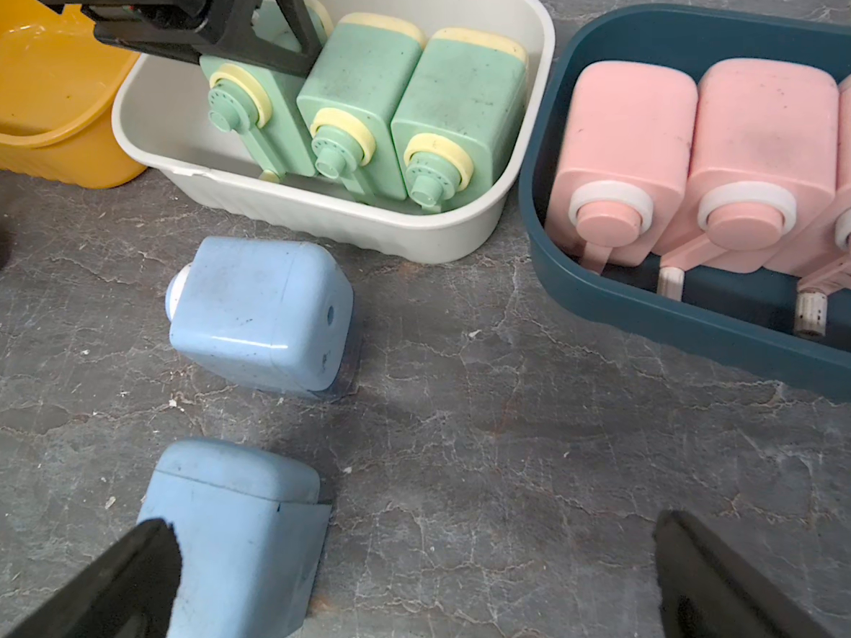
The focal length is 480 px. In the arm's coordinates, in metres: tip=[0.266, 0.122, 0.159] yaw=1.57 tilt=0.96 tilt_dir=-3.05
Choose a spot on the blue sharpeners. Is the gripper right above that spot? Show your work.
Blue sharpeners: pixel (261, 313)
Where the gripper would land: (454, 556)
Offset right in the image ≈ -0.073 m
Offset up in the image ≈ 0.084 m
Image right, in the arm's axes = (cos(yaw), sin(yaw)) = (cos(1.57), sin(1.57)) = (0.001, 1.000)
Image up, in the arm's axes = (-sin(yaw), cos(yaw)) = (-1.000, 0.001)
Move = offset right · image right + offset up · image up = -0.073 · (0.001, 1.000) + 0.084 · (-1.000, 0.001) = (-0.084, -0.073) m
Goal = tip + move = (0.266, 0.122) + (-0.084, -0.073) = (0.182, 0.049) m
Distance to move = √((-0.084)² + (-0.073)²) = 0.111 m
Lined up (within 0.02 m)? 0.111 ≥ 0.02, so no
